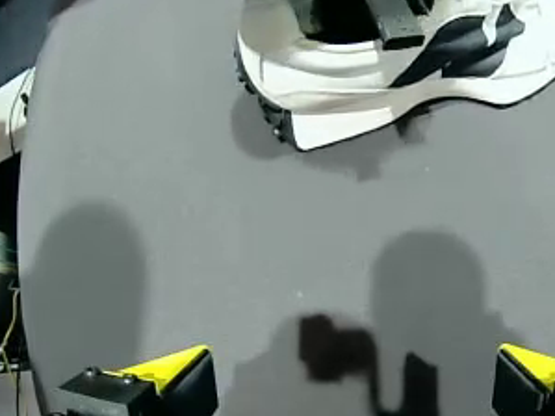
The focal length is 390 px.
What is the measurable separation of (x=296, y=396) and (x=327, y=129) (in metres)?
0.178

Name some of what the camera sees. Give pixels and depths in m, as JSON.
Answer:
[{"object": "chunky lugged sole", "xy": [281, 125], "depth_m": 0.273}]

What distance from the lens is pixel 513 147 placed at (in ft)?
0.798

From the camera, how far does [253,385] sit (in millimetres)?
239

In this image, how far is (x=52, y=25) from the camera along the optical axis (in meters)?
0.402

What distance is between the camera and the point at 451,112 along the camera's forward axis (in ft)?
0.857

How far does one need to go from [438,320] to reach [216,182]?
180mm

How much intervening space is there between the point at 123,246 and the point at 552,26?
361 millimetres

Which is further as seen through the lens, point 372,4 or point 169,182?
point 169,182

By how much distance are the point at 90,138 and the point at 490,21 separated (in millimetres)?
331

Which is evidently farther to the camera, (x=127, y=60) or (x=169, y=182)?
(x=127, y=60)

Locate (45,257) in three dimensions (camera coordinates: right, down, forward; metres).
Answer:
(-0.209, 0.041, 0.304)

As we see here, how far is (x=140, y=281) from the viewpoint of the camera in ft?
0.908

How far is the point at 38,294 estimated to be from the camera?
11.66 inches

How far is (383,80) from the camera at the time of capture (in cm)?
22.0

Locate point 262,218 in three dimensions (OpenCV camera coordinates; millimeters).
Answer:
(-10, 7, 270)

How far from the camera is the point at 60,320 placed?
11.19 inches

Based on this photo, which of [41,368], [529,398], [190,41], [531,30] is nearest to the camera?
[529,398]
